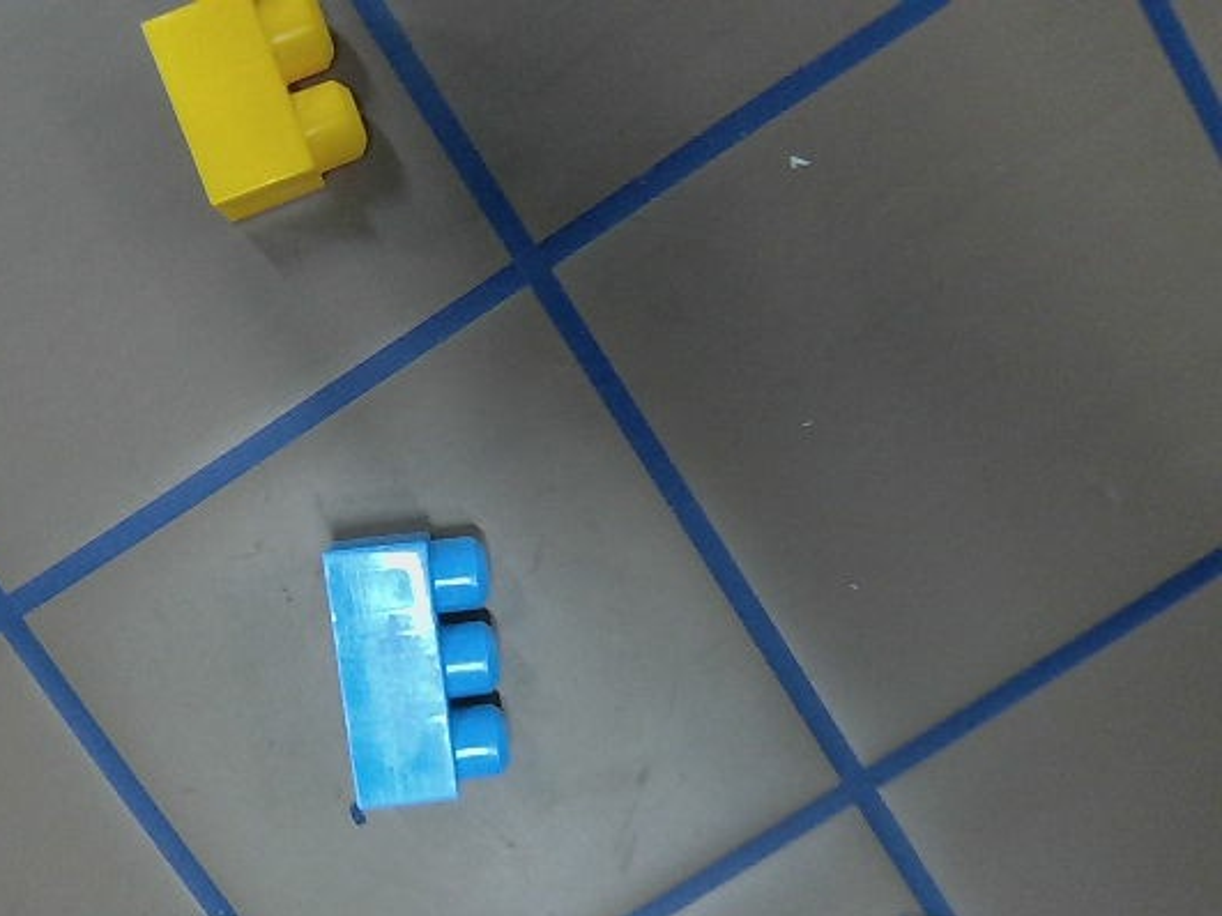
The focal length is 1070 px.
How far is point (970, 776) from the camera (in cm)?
42.2
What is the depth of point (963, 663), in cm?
41.5
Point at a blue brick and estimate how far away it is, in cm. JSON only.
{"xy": [415, 705], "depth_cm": 38.1}
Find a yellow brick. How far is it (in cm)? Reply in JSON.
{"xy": [247, 104], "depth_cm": 35.3}
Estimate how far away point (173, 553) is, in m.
0.404
